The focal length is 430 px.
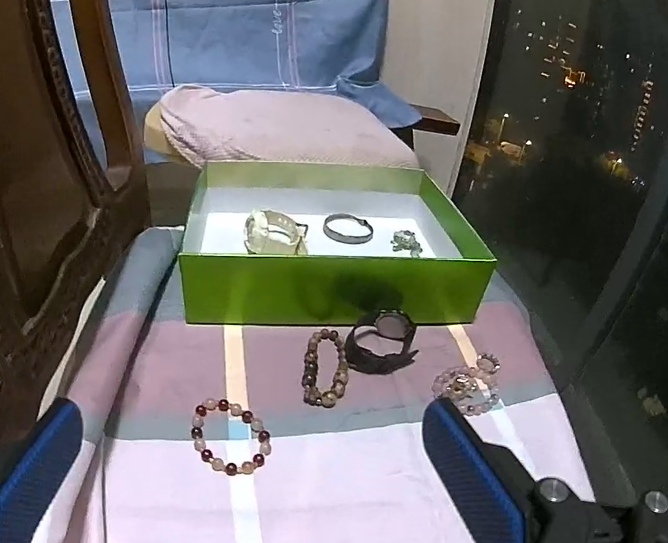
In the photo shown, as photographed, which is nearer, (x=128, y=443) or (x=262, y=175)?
(x=128, y=443)

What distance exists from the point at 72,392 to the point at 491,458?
0.248 metres

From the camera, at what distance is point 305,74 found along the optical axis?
103.4cm

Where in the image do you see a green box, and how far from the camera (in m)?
(333, 294), 0.352 m

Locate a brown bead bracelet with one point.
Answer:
[324, 370]

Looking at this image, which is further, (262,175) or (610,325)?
(610,325)

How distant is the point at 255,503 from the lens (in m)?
0.231

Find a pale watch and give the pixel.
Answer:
[274, 234]

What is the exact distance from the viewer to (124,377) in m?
0.285

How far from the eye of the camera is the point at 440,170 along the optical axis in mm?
1370

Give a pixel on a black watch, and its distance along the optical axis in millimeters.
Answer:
(381, 339), 369 millimeters

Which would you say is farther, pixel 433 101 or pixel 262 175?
pixel 433 101

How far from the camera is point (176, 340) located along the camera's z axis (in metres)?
0.327

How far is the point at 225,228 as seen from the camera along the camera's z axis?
0.478 metres

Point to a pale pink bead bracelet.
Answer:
(463, 391)

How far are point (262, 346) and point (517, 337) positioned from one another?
257 mm

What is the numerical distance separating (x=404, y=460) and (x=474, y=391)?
9.9 cm

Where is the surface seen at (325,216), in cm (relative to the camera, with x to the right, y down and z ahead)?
(-1.0, -7.0, 53.4)

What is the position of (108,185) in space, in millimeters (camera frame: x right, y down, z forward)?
(-192, -77, 325)

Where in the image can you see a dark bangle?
[347,228]

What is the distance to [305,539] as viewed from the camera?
0.218 metres

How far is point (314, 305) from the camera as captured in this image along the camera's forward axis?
35.6 centimetres

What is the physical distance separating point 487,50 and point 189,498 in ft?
4.336
